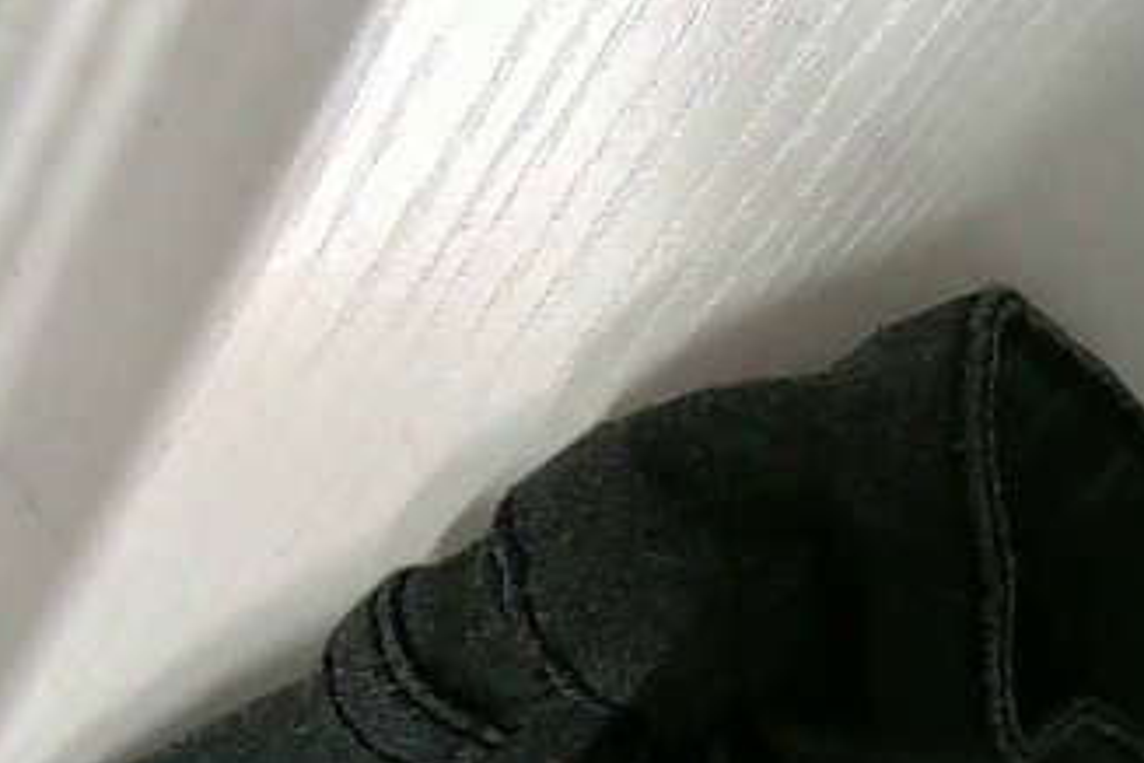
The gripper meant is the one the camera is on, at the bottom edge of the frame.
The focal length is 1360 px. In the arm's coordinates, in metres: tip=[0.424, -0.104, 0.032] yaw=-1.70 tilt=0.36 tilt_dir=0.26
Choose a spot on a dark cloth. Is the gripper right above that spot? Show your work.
Dark cloth: pixel (1026, 663)
Spot straight below the gripper: (693, 738)
Error right in the image ≈ 0.035 m
Error up in the image ≈ 0.009 m
Image right, in the arm's axes = (cos(yaw), sin(yaw)) = (cos(-1.70), sin(-1.70)) = (-0.129, -0.992)
Image up, in the arm's axes = (-sin(yaw), cos(yaw)) = (0.992, -0.129)
Move = error right * image right + error up * image up = 0.035 * (-0.129, -0.992) + 0.009 * (0.992, -0.129) = (0.004, -0.036) m
New position = tip + move = (0.424, -0.104) + (0.004, -0.036) = (0.428, -0.140) m
Length of the move = sqrt(0.004^2 + (-0.036)^2) = 0.036 m
Lined up (within 0.02 m)? 0.036 >= 0.02, so no
